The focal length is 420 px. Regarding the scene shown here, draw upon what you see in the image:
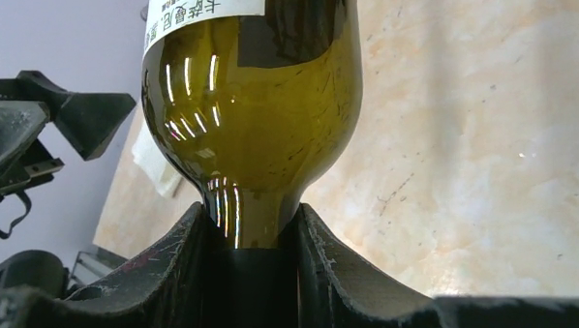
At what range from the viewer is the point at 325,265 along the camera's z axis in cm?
8.9

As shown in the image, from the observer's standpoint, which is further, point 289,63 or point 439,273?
point 439,273

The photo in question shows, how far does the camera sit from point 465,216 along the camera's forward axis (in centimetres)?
21.8

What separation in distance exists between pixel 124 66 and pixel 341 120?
784 millimetres

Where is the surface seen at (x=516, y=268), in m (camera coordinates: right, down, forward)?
(0.101, 0.047, 0.192)

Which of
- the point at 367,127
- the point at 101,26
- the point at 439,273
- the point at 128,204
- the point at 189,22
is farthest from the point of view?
the point at 101,26

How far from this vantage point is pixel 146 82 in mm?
126

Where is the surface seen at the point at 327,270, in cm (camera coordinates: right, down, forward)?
(0.8, 2.2, 8.6)

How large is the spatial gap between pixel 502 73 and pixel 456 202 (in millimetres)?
74

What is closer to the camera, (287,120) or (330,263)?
(330,263)

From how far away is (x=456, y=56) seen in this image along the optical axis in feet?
0.837

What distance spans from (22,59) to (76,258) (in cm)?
36.8

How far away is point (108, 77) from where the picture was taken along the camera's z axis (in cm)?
78.7

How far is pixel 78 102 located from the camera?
344mm

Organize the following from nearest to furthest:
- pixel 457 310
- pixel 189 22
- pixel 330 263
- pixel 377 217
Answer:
pixel 457 310 < pixel 330 263 < pixel 189 22 < pixel 377 217

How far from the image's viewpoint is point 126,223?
60.9 centimetres

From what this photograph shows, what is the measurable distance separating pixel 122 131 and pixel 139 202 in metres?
0.253

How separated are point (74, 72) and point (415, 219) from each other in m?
0.722

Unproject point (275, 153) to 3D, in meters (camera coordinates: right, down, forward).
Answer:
(-0.004, -0.003, 0.117)

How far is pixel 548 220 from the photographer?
189 millimetres

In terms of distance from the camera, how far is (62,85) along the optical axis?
0.735 m

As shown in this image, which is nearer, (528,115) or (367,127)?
(528,115)

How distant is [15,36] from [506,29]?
2.517ft
